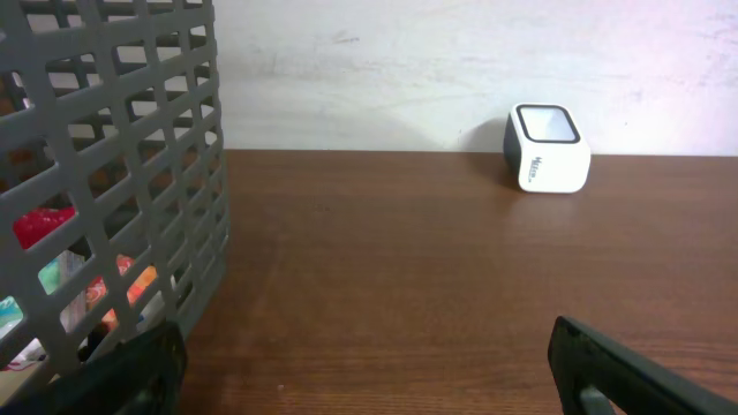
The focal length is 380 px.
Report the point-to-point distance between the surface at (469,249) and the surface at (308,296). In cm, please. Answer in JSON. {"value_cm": 17.7}
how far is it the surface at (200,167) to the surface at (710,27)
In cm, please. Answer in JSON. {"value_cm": 69.0}
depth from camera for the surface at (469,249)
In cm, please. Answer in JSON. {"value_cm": 39.9}
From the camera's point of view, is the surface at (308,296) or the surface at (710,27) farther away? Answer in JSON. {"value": "surface at (710,27)"}
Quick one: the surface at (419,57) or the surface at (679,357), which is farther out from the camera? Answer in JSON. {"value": "surface at (419,57)"}
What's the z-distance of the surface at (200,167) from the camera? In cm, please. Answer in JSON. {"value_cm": 26.0}
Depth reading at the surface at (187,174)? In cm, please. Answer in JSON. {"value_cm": 24.2}
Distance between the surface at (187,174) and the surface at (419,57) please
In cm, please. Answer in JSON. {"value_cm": 41.5}
